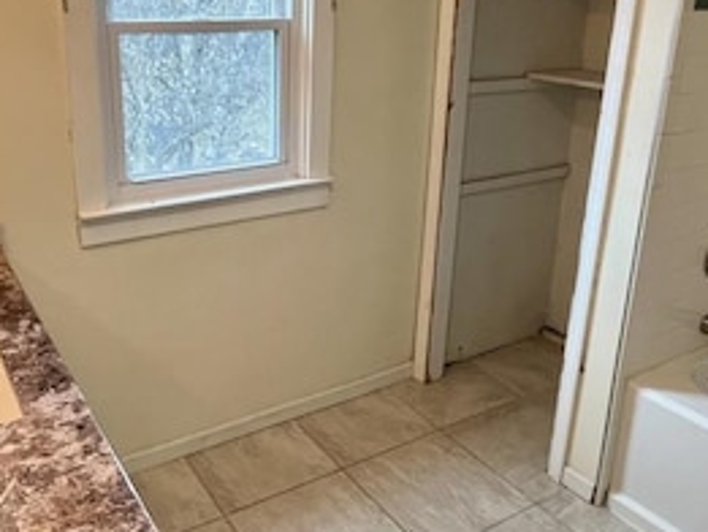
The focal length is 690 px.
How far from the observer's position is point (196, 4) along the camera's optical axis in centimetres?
192

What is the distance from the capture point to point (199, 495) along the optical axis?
2.21m

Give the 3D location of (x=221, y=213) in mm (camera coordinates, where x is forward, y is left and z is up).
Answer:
(2138, 435, 174)

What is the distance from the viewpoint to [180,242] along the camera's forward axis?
82.9 inches

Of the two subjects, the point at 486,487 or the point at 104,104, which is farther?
the point at 486,487

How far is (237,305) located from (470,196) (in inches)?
42.0

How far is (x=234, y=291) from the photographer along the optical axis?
2.29 m

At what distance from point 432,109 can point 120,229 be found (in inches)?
46.8

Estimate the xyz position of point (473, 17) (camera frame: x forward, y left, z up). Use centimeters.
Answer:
(243, -40, 88)

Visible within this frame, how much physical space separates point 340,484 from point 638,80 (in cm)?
150

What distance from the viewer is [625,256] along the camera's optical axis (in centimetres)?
203

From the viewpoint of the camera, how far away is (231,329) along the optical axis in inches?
91.9

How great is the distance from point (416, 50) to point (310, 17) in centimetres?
45

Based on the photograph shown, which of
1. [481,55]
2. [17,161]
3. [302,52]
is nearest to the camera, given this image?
[17,161]

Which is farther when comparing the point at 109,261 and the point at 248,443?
the point at 248,443

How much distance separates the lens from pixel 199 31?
76.5 inches

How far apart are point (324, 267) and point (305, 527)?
86cm

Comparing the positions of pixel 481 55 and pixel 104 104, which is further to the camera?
pixel 481 55

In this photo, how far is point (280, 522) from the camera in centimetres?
213

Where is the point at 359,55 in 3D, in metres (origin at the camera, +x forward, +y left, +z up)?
(2.24, 0.00, 0.70)

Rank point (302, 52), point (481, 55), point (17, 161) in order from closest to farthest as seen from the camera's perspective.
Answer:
1. point (17, 161)
2. point (302, 52)
3. point (481, 55)

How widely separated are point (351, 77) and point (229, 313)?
2.91 ft

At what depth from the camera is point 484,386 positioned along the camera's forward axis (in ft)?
9.52
